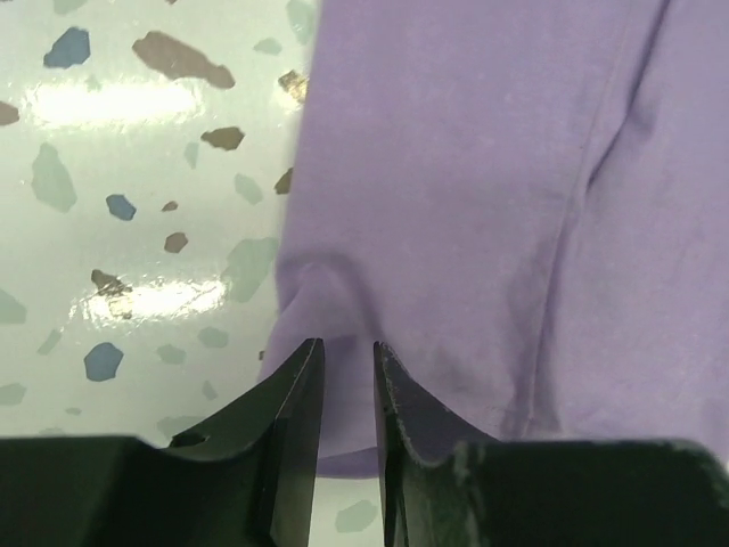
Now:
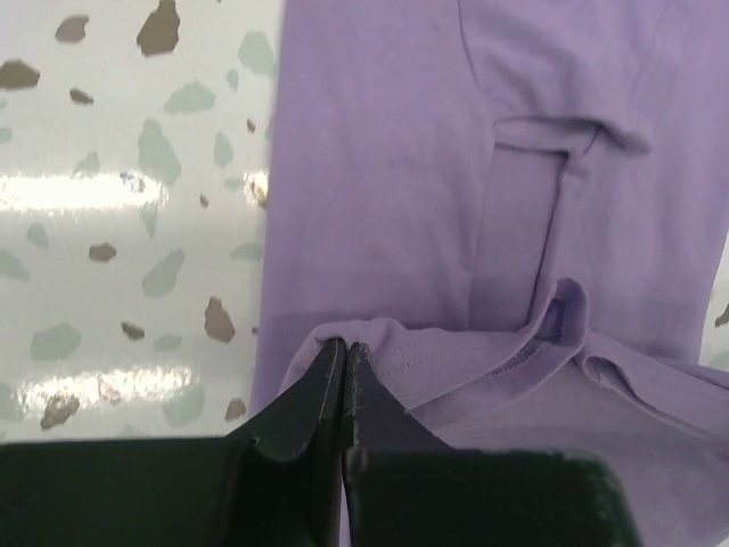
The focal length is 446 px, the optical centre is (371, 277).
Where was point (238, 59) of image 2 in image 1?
out of view
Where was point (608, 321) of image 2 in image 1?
out of view
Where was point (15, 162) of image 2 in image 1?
out of view
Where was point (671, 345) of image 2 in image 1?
out of view
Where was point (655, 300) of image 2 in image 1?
out of view
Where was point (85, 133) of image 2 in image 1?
out of view
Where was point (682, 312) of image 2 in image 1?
out of view
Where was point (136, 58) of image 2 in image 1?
out of view
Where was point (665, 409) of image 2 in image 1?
out of view
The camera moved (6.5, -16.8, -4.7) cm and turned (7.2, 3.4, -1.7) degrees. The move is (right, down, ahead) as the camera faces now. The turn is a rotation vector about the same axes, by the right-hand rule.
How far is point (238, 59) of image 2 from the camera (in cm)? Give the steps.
Match in image 1: out of view, so can't triangulate
Depth by eye ~ 18.7 cm
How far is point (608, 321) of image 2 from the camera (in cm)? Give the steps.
Match in image 1: out of view, so can't triangulate
Depth by eye ~ 23.3 cm
